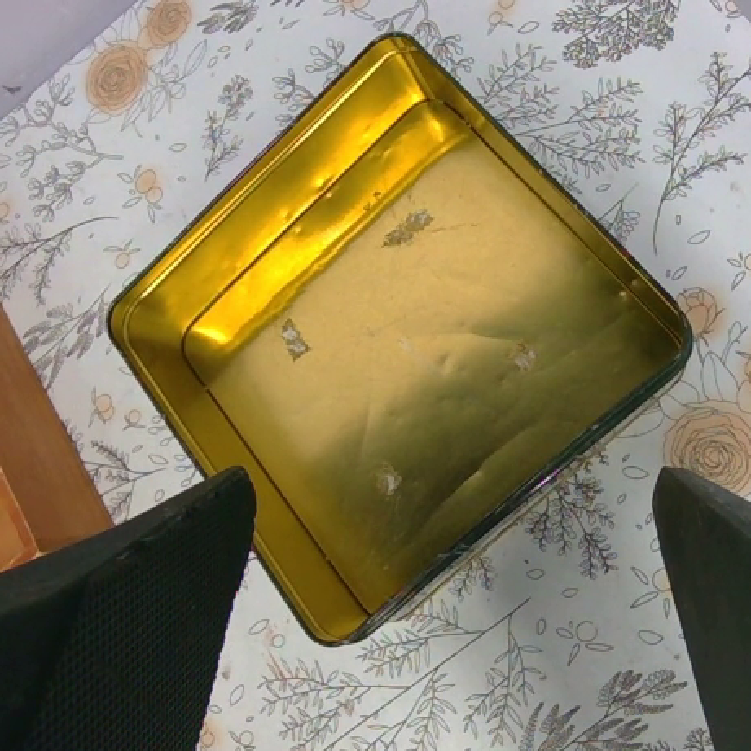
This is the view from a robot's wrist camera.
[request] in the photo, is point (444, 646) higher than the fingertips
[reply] no
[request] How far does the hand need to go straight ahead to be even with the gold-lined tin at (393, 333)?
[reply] 14cm
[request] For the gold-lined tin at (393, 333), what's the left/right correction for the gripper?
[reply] left 3cm
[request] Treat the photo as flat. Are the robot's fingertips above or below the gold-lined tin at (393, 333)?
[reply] below
